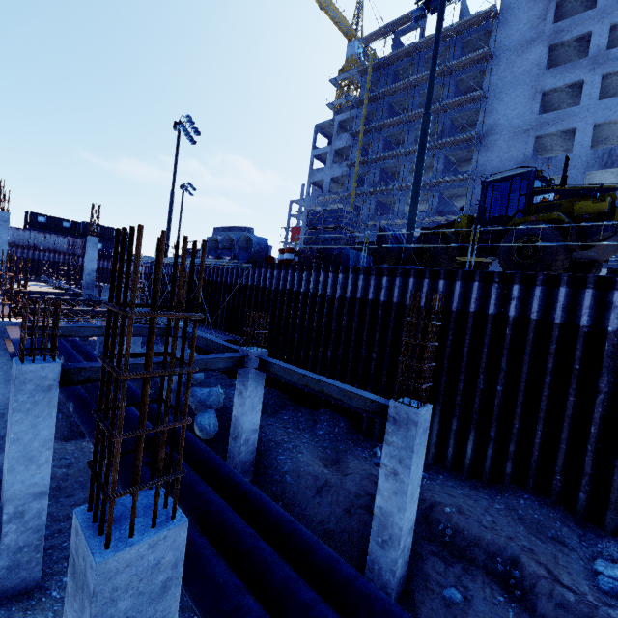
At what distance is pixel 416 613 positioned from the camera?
5.75m

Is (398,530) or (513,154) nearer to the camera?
(398,530)

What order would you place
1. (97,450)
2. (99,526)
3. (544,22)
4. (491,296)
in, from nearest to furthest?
(99,526), (97,450), (491,296), (544,22)

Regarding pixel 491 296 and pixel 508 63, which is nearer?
pixel 491 296

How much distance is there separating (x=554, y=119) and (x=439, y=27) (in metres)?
24.5

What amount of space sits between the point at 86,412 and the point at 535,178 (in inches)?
682

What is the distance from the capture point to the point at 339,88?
60.2m

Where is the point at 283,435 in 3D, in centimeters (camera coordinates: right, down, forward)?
(-95, 468, 1147)

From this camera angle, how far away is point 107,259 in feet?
153

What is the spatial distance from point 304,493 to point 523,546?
5157mm

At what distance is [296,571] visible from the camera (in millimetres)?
5656

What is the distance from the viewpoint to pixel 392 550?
5832 mm

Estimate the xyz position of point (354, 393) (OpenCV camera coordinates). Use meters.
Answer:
(1.00, 1.84, 6.72)

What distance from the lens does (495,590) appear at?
5.97 meters

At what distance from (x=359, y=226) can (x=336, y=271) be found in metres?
29.4

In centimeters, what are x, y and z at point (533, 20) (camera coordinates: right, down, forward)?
(2093, -2688, 2881)

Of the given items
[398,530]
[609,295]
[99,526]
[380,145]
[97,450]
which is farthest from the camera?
[380,145]

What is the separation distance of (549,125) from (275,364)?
3436 centimetres

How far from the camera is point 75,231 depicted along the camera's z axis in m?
47.2

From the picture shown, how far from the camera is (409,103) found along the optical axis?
36.7 meters

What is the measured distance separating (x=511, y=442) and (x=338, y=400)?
516 cm

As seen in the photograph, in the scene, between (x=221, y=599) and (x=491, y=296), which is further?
(x=491, y=296)

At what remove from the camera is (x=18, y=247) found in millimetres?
37438
